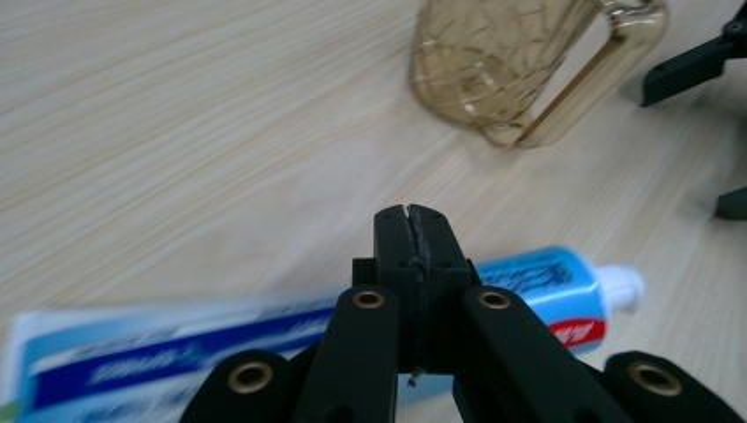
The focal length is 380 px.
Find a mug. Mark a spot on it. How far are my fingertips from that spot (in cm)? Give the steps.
Where the fingertips would meet: pixel (406, 237), depth ≈ 11.4 cm
Mug: pixel (490, 48), depth ≈ 16.4 cm
Ahead = object depth - fingertip depth = 16.4 - 11.4 = 5.0 cm
Right of the fingertips ≈ 4.1 cm
Down from the fingertips ≈ -7.8 cm
Straight-line distance = √(ahead² + right² + down²) = √(5.0² + 4.1² + (-7.8)²) = 10.1 cm
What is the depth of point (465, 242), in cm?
16.7
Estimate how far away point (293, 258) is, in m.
0.153
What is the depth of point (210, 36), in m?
0.211
